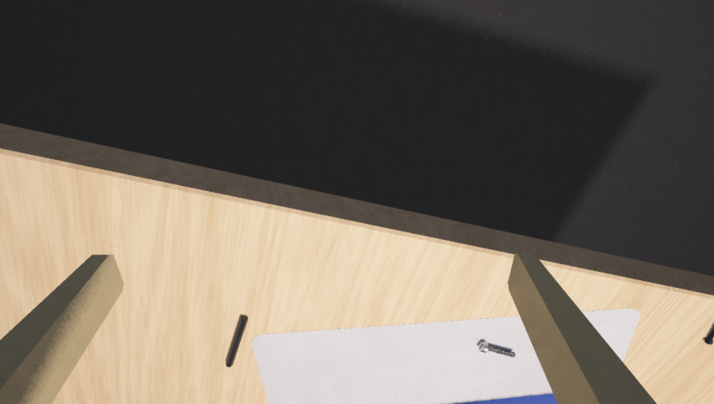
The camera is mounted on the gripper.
What's the camera's distance to point (247, 309)? Report lengths in cm. Use a full sentence.
Answer:
The estimated depth of point (247, 309) from the camera is 29.7 cm.
How far from the camera would you say the bolt at (497, 350) is? Report lengths in cm. Use a full sentence.
Answer:
Looking through the camera, the bolt at (497, 350) is about 31.9 cm away.
If you measured from the camera, would point (303, 348) or point (582, 234) be closer? Use a full sentence.
Answer:
Looking at point (303, 348) and point (582, 234), the camera sits closer to point (303, 348).
Any idea how far point (88, 189) is from the bolt at (497, 350)? Report lengths in cm. Use a full sentence.
Answer:
The 3D distance between point (88, 189) and the bolt at (497, 350) comes to 28.9 cm.
What's the additional depth of point (117, 30) compared with point (120, 347)? Report lengths in cm. Use a full sentence.
Answer:
Relative to the camera, point (117, 30) is deeper than point (120, 347) by 63.9 cm.
Please determine how far apart point (120, 347) and point (184, 156) are. Report lengths in cm. Use a full sentence.
Answer:
A straight line from point (120, 347) to point (184, 156) would be 87.7 cm long.
